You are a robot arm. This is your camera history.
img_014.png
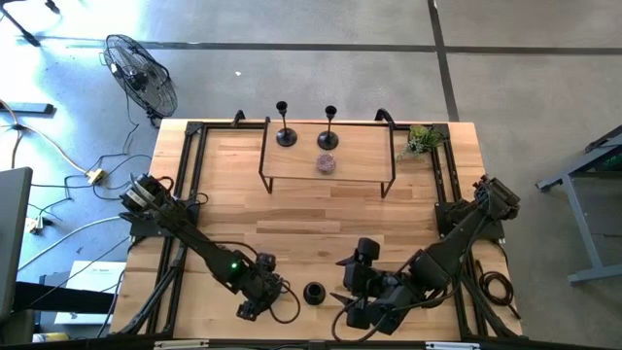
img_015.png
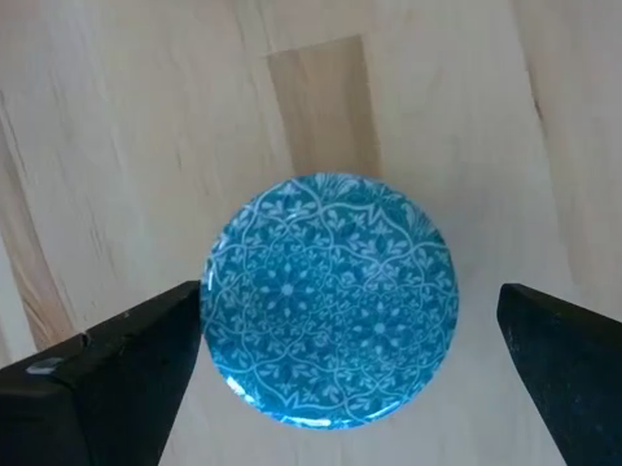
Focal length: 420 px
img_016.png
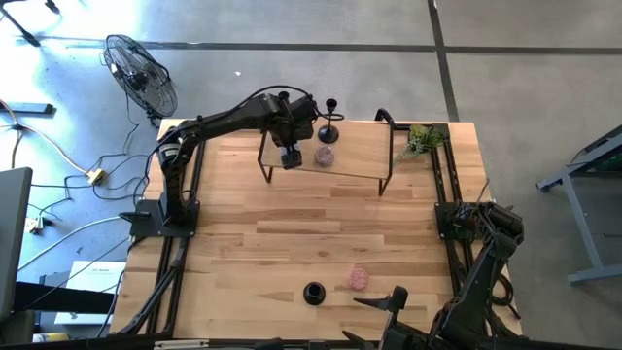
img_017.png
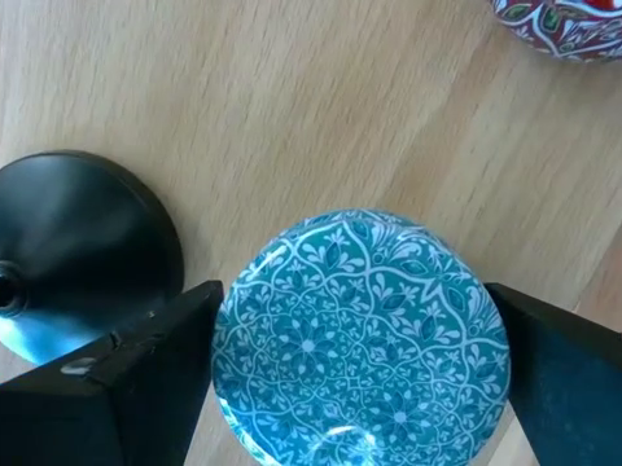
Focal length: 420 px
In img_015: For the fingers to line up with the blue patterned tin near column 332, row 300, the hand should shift 0.6 centimeters left.
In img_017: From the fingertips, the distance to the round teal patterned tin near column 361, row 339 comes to 2.7 centimeters.
